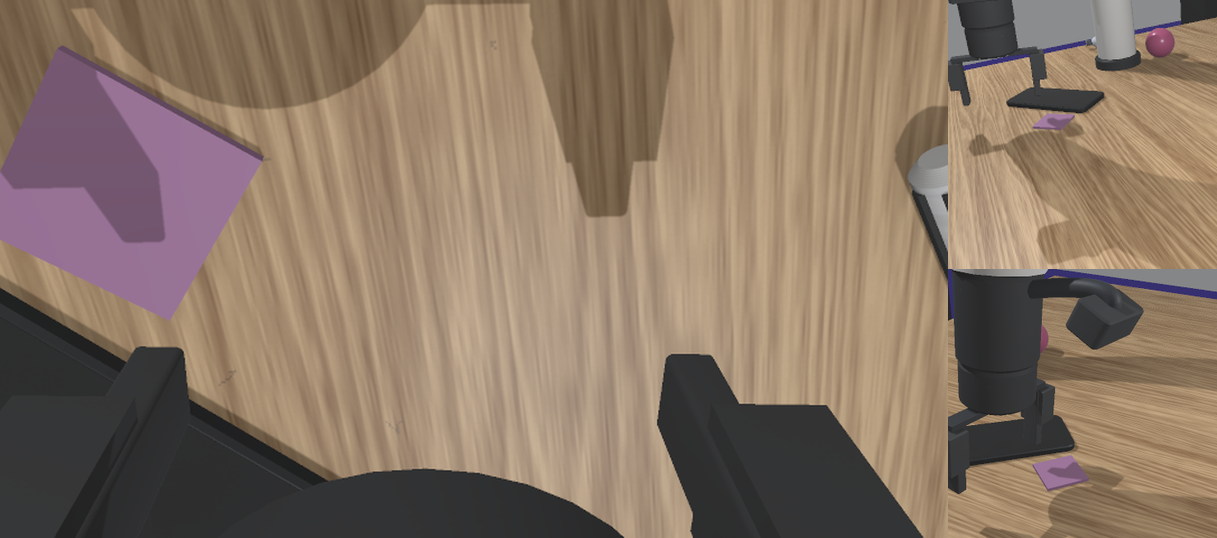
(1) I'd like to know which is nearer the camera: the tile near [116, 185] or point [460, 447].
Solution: Closer: the tile near [116, 185]
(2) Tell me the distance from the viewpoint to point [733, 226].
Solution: 0.212 m or so.
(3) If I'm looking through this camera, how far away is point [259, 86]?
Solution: Approximately 0.188 m.
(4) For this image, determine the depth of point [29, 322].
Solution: 0.201 m or so.
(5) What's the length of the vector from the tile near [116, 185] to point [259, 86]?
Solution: 0.038 m or so.
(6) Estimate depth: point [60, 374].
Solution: 0.206 m, roughly.
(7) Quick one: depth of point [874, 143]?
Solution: 0.206 m from the camera.
